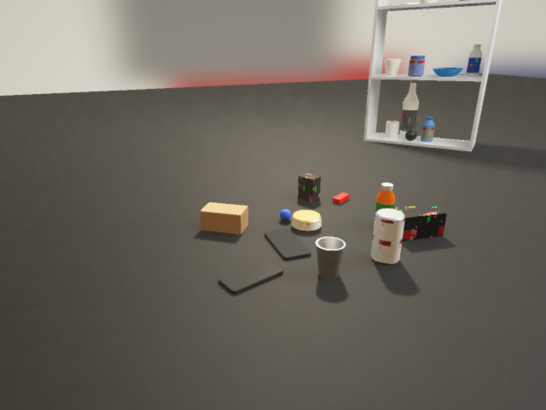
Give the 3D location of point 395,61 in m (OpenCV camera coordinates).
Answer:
(0.606, -0.714, 2.022)

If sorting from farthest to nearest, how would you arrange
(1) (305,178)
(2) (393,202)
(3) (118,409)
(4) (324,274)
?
(1) (305,178)
(2) (393,202)
(4) (324,274)
(3) (118,409)

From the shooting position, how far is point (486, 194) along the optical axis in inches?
55.89

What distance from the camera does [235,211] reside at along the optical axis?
3.681ft

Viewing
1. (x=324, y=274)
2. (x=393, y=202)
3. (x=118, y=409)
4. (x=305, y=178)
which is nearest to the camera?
(x=118, y=409)

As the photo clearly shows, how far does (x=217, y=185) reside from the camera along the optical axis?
151.1 centimetres

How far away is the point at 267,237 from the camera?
3.580 feet

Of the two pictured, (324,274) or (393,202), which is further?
(393,202)

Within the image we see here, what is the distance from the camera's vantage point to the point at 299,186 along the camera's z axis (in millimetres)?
1363

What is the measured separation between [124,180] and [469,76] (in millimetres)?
1653

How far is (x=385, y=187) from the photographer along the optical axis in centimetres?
112.3

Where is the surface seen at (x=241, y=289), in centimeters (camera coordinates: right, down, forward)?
(-6.9, 18.3, 85.8)

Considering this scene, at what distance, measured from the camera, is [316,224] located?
44.78 inches

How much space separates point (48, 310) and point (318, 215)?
721 millimetres

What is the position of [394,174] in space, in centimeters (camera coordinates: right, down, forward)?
(48.5, -12.1, 163.0)

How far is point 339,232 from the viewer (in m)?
1.14

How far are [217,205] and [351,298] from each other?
0.49 m

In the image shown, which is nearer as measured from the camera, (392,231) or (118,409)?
(118,409)

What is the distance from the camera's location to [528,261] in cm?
99.3

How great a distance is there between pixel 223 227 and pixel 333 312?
1.449 feet

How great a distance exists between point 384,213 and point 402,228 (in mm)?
53

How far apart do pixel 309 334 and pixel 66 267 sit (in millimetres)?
614
